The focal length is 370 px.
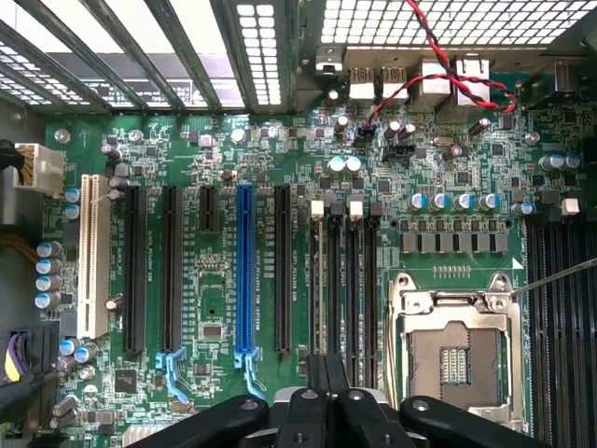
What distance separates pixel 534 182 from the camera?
0.21m

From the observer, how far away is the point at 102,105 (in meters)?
0.20

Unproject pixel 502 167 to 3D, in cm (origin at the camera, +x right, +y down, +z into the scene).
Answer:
(11.9, -3.5, 21.2)

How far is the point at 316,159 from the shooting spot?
0.693 ft

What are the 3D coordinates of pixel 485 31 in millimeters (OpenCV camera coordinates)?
(86, -90, 166)

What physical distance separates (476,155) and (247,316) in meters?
0.16

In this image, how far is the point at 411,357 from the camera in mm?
203

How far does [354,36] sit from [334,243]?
104 mm

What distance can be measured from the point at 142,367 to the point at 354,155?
0.17 m

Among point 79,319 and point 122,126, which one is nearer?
point 79,319

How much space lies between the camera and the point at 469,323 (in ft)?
0.67

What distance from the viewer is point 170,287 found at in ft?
0.66

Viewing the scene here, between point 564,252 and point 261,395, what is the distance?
0.19 m

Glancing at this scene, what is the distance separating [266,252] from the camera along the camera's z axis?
207mm

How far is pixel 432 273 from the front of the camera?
20.8 cm

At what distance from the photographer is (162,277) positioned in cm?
20.2

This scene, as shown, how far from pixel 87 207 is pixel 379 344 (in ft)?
0.57

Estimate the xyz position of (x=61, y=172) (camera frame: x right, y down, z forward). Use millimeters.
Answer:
(-130, -31, 200)

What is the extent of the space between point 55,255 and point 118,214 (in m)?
0.04
